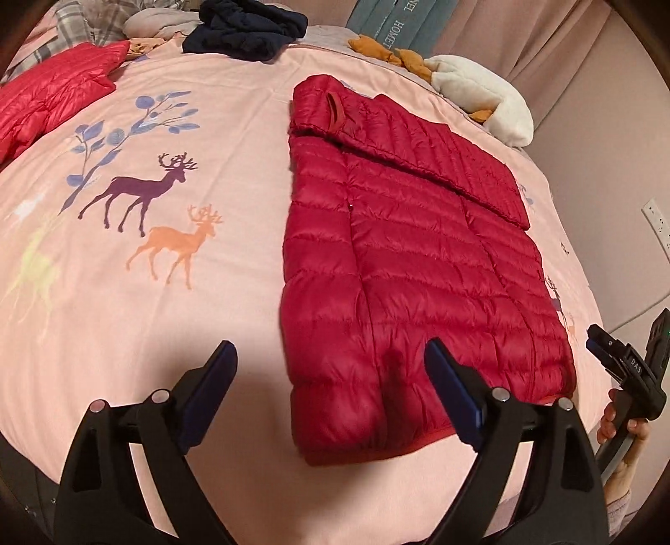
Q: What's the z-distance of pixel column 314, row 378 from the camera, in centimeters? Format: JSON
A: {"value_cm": 13.5}
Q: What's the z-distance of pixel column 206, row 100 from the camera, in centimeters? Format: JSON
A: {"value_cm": 30.0}
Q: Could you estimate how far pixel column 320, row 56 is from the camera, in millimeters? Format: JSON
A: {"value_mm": 557}
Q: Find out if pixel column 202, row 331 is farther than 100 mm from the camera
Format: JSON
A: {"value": true}
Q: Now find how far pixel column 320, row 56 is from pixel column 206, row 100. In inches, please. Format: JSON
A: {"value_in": 18.6}
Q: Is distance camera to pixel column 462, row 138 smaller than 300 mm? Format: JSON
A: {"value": false}
